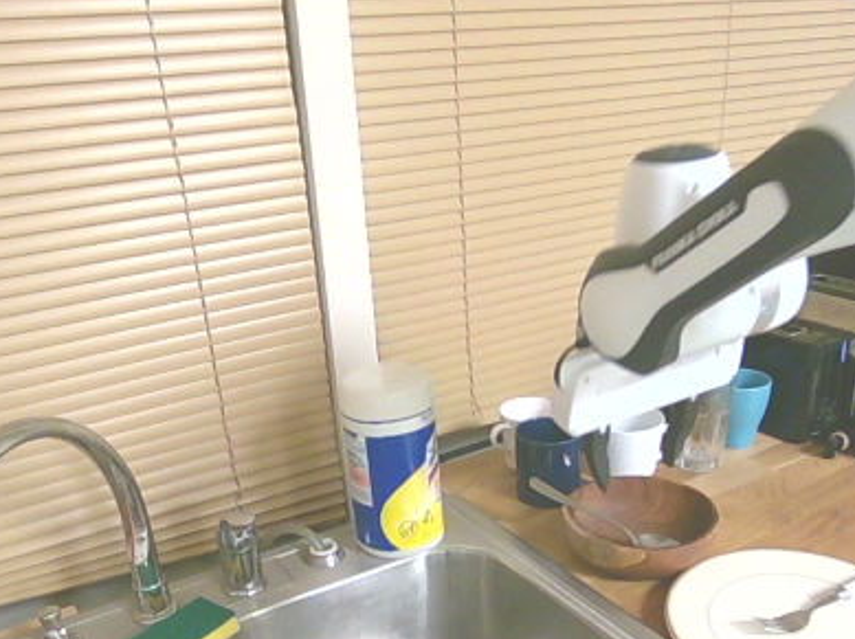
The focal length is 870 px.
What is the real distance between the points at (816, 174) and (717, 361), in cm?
38.1
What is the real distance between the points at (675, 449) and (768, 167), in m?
0.445
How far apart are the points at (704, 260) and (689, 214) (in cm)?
3.2
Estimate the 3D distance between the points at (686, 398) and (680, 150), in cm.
26.1
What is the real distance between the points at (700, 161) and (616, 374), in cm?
20.3
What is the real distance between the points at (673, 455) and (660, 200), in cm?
31.3
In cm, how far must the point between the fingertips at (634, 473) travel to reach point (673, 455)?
4.5
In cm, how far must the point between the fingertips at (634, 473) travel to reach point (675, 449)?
5.0
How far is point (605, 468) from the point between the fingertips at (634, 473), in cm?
5.6
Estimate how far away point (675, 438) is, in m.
0.902
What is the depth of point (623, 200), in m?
0.728
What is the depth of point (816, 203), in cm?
48.4
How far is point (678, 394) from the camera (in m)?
0.850
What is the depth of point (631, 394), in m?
0.825
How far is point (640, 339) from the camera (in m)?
0.627
